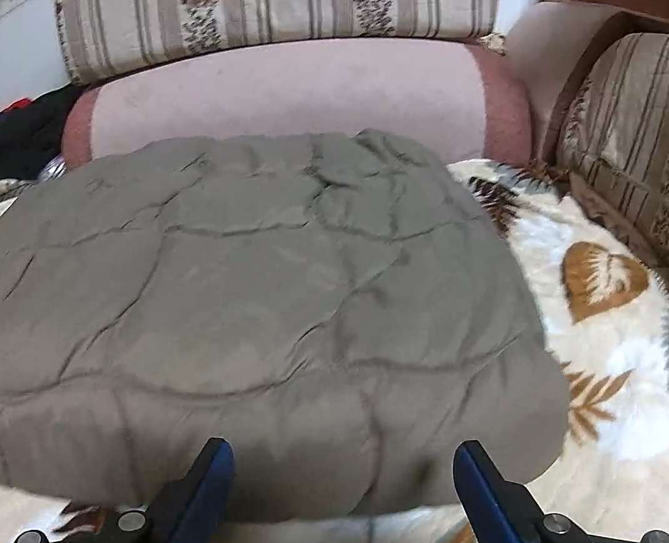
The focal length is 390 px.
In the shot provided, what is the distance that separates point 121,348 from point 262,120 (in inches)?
18.01

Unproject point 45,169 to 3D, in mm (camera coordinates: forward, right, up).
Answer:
(579, -553, 228)

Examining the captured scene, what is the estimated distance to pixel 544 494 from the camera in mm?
163

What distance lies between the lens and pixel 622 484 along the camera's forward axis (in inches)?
6.11

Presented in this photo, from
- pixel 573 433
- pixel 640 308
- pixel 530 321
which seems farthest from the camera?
pixel 640 308

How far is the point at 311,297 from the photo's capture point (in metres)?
0.176

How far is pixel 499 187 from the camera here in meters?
0.457

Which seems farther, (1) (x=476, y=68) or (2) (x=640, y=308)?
(1) (x=476, y=68)

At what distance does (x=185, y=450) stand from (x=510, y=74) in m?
0.706

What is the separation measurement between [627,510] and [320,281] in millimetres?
220

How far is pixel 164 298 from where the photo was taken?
165 millimetres

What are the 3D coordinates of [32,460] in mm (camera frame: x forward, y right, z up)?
(126, -147, -81)

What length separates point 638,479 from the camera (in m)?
0.155

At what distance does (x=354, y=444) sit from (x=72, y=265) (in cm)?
17.4

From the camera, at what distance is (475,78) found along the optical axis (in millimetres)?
535

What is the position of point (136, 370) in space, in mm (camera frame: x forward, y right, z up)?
(139, -82, -37)

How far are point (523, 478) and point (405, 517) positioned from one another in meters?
0.065

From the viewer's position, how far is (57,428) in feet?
0.413

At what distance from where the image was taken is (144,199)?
0.227 m

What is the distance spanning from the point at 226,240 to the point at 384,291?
8.6cm

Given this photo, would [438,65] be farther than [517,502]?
Yes

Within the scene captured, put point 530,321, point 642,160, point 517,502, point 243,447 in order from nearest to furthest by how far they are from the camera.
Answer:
point 517,502
point 243,447
point 530,321
point 642,160

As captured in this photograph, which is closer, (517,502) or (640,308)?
(517,502)
